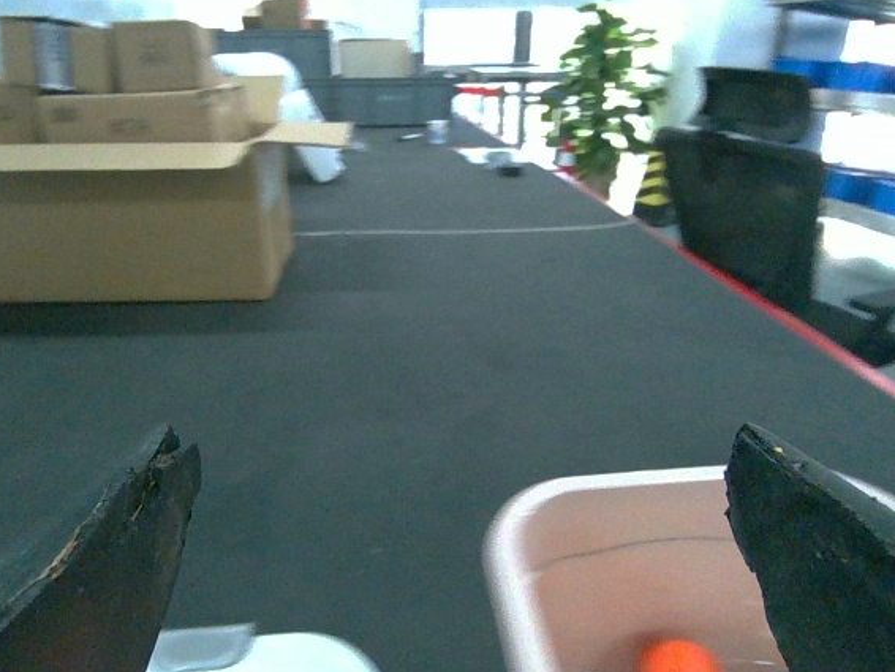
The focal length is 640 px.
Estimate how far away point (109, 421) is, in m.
0.70
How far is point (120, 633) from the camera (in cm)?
7.8
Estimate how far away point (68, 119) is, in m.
0.93
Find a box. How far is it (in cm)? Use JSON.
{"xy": [204, 113], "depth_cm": 92.5}
